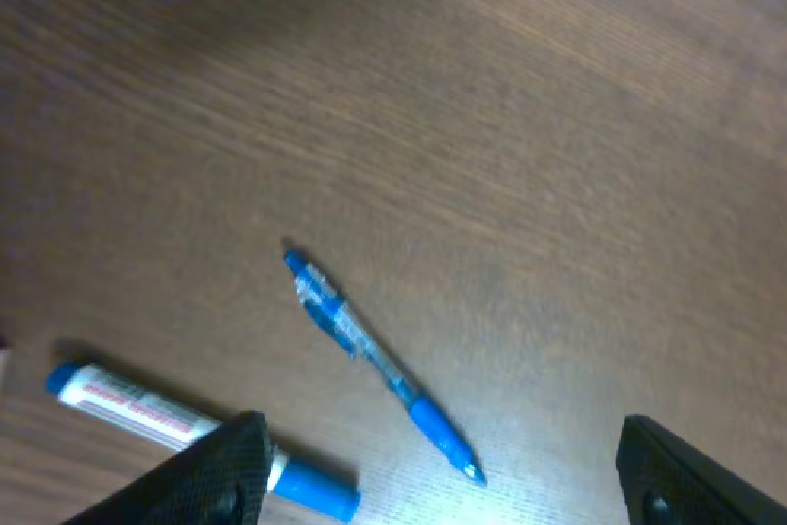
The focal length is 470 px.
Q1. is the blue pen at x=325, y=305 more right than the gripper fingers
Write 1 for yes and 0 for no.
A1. 0

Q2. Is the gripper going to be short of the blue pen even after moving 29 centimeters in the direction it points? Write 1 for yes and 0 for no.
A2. 0

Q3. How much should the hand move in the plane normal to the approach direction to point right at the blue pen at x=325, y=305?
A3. left: 5.6 centimeters, down: 3.7 centimeters

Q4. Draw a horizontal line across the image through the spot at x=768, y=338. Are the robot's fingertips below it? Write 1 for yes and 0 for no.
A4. 1

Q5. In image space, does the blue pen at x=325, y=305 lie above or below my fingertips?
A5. above

